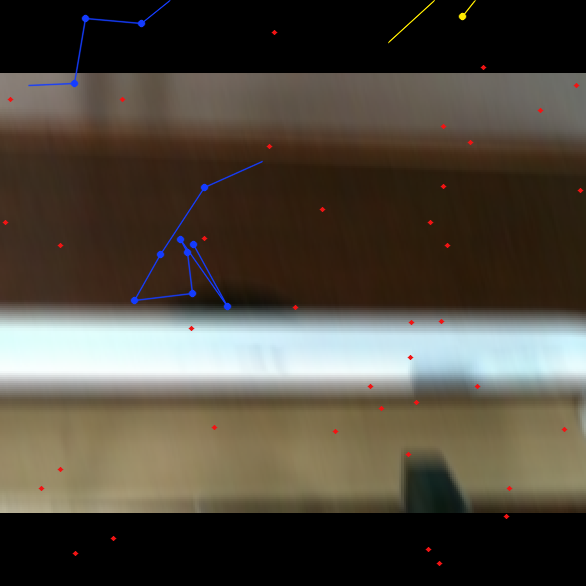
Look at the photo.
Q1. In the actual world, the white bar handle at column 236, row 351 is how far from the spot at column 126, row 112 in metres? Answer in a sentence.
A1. In the real scene, the white bar handle at column 236, row 351 and the spot at column 126, row 112 are separated by 0.161 m, point to point.

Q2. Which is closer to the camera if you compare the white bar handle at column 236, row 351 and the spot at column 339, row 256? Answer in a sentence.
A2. In the comparison between the white bar handle at column 236, row 351 and the spot at column 339, row 256, the closer to the camera is the white bar handle at column 236, row 351.

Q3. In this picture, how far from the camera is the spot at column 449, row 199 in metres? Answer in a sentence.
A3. The camera sees the spot at column 449, row 199 at a depth of 0.278 m.

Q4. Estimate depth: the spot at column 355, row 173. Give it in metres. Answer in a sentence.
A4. Along the camera's viewing axis, the spot at column 355, row 173 is 0.283 m out.

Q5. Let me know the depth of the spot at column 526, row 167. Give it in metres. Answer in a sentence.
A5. The distance from the camera to the spot at column 526, row 167 is 0.305 m.

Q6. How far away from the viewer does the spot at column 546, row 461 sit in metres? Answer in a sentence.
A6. The spot at column 546, row 461 has a depth from the camera of 0.179 m.

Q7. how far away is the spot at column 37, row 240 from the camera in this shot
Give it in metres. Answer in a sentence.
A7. In this image, the depth of the spot at column 37, row 240 is roughly 0.224 m.

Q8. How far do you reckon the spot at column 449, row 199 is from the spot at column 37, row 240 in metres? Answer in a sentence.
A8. Measured in 3D, the distance from the spot at column 449, row 199 to the spot at column 37, row 240 is 0.141 m.

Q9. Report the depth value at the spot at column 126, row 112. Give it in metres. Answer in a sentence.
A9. The z-distance from the camera to the spot at column 126, row 112 is 0.282 m.

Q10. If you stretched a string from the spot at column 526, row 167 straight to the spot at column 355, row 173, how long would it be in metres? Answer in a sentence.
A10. The Euclidean distance from the spot at column 526, row 167 to the spot at column 355, row 173 measures 0.070 m.

